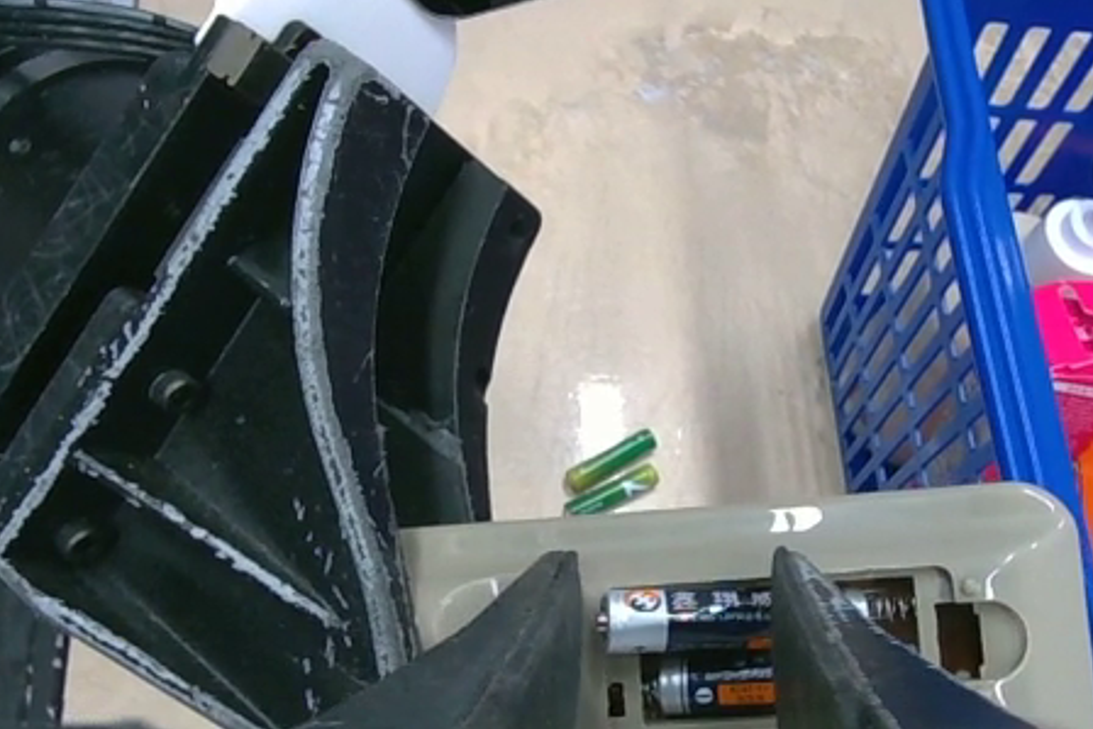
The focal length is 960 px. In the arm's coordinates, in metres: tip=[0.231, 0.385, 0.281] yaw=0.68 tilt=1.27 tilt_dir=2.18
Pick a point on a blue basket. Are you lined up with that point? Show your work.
Blue basket: at (1057, 32)
Spot straight below the gripper: (668, 577)
Gap right in the image ≈ 0.150 m
Gap up in the image ≈ 0.221 m
Image right, in the arm's axes = (cos(yaw), sin(yaw)) = (cos(0.68), sin(0.68)) = (0.778, 0.629)
Image up, in the arm's axes = (-sin(yaw), cos(yaw)) = (-0.629, 0.778)
Move = gap right · image right + gap up · image up = 0.150 · (0.778, 0.629) + 0.221 · (-0.629, 0.778) = (-0.022, 0.266) m
New position = tip + move = (0.231, 0.385) + (-0.022, 0.266) = (0.209, 0.651) m
Distance to move = √((-0.022)² + 0.266²) = 0.267 m
Lined up (within 0.02 m)? 0.267 ≥ 0.02, so no
